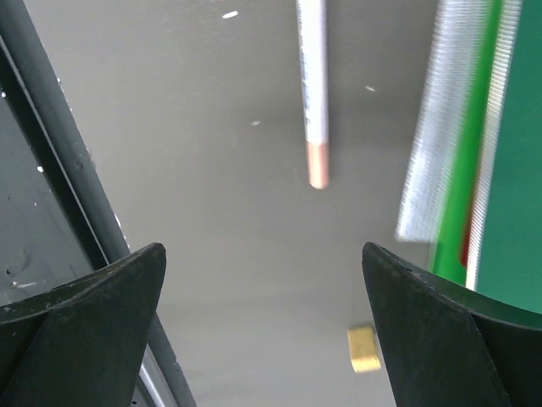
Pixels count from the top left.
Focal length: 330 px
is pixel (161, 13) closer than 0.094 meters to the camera No.
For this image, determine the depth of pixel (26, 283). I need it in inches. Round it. 11
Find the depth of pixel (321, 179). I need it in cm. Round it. 22
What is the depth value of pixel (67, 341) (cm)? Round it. 8
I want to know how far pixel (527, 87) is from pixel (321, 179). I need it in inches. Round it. 5
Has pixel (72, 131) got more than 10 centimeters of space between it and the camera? Yes.
